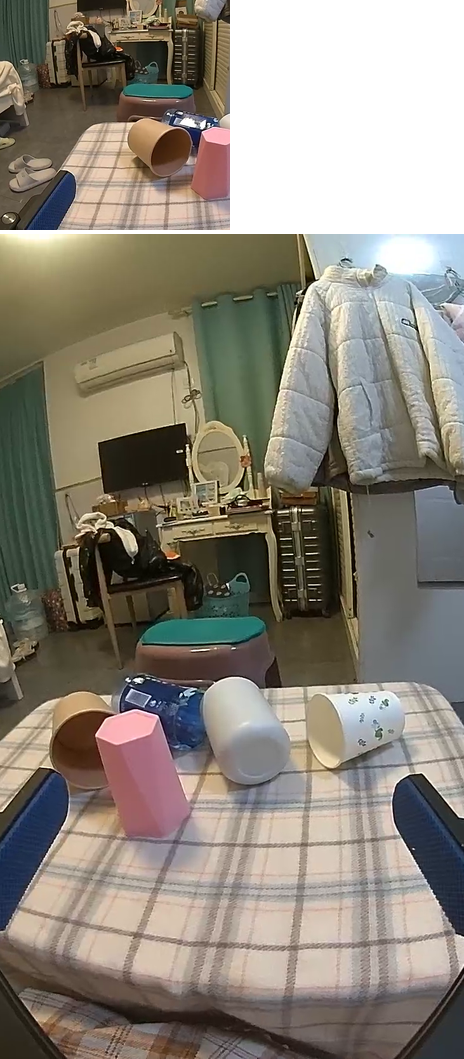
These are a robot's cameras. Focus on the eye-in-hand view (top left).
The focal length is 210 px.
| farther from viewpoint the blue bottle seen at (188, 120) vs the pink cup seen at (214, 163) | the blue bottle |
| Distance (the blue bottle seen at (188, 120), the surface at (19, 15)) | 370.6 cm |
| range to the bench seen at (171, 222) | 25.4 cm |
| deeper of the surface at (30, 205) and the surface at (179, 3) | the surface at (179, 3) |
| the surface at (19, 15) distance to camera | 313.6 cm |
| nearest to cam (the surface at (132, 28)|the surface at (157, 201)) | the surface at (157, 201) |
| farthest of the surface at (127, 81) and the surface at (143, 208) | the surface at (127, 81) |
